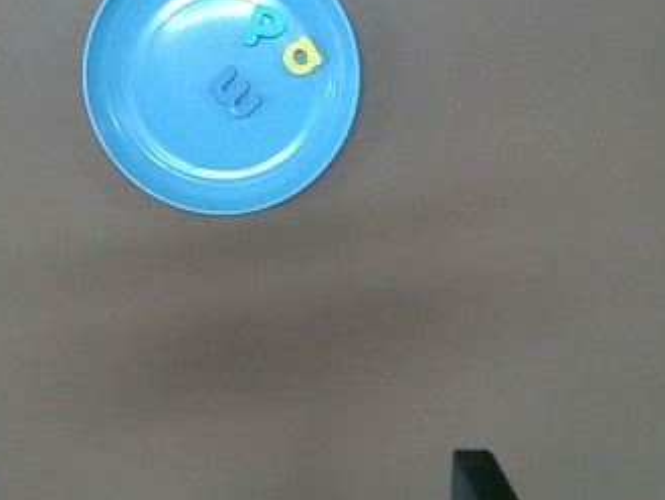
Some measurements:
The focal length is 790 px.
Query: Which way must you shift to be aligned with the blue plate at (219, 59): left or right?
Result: Left
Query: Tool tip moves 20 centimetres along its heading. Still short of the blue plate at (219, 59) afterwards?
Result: Yes
